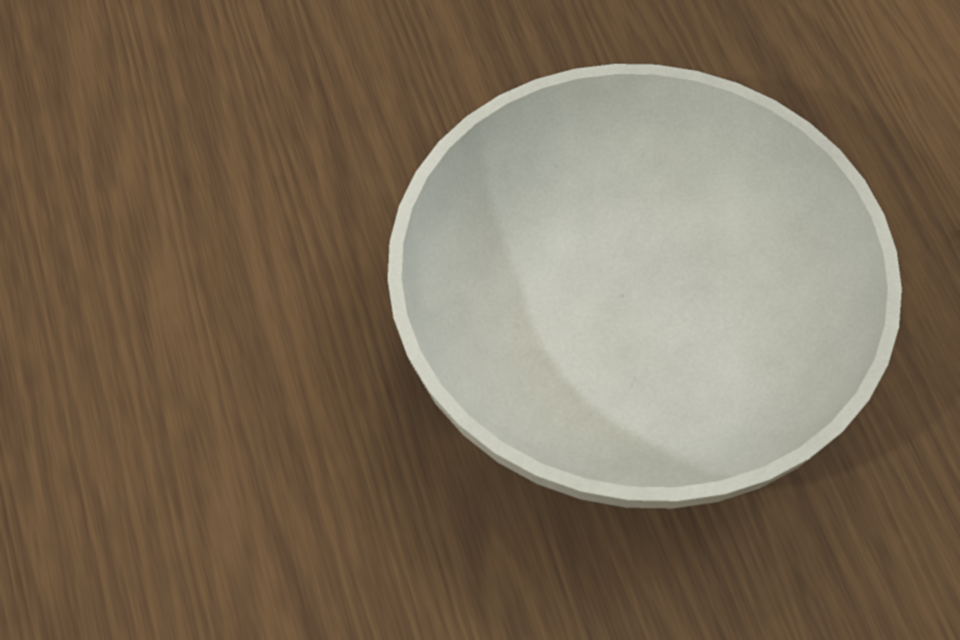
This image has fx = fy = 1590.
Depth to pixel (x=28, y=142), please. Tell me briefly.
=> From the viewpoint of this photo, pixel (x=28, y=142) is 412 mm away.
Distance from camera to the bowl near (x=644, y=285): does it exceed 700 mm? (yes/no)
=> No
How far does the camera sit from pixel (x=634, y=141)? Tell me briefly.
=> Looking through the camera, pixel (x=634, y=141) is about 393 mm away.
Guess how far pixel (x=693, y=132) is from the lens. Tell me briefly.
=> From where the picture was taken, pixel (x=693, y=132) is about 389 mm away.
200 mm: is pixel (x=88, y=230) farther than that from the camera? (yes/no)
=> Yes
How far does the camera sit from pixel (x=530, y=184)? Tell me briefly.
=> Relative to the camera, pixel (x=530, y=184) sits at a depth of 391 mm.
